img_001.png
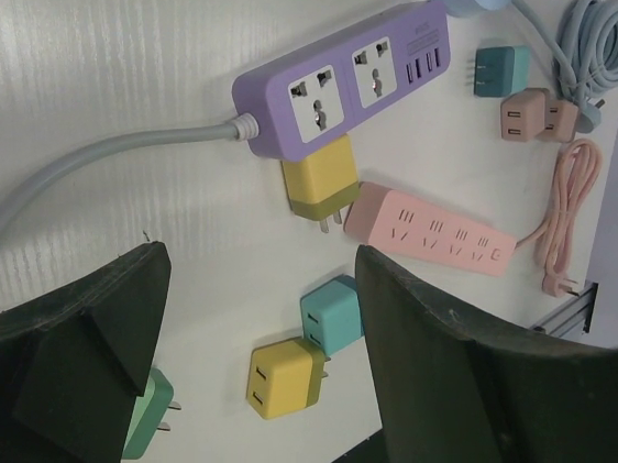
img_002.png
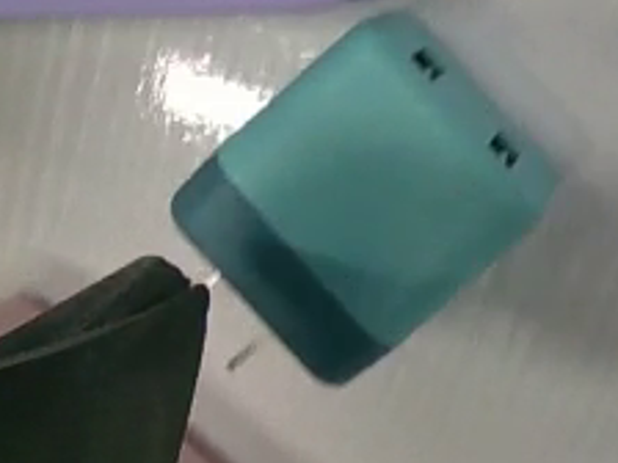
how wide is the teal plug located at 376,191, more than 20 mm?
yes

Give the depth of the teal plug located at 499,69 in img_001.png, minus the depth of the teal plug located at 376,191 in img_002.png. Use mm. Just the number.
199

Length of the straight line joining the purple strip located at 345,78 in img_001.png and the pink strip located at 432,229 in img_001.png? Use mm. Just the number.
152

